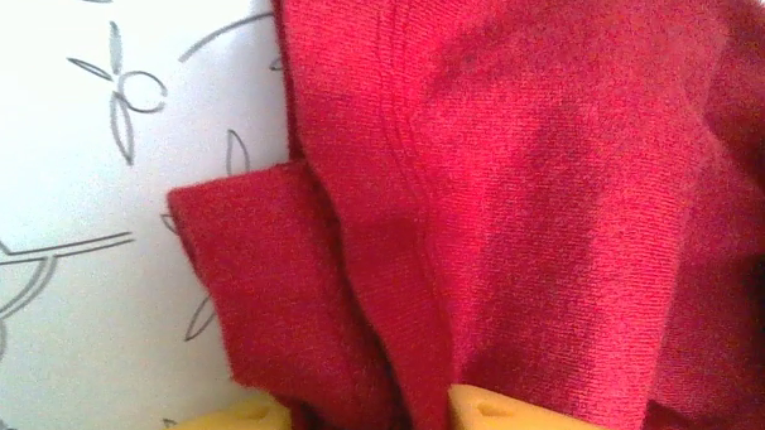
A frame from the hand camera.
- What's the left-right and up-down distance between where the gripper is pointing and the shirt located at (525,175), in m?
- 0.032 m to the right, 0.036 m up
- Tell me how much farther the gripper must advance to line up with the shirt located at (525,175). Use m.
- 0.029 m
